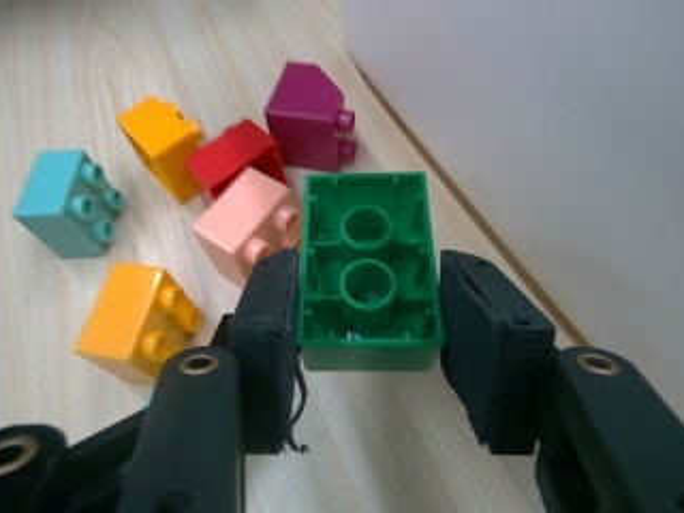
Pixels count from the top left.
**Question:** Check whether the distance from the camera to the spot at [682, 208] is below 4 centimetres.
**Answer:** No.

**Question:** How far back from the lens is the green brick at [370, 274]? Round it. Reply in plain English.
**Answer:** 10 centimetres, roughly.

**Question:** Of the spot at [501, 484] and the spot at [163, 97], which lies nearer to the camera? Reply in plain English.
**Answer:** The nearer one is the spot at [501, 484].

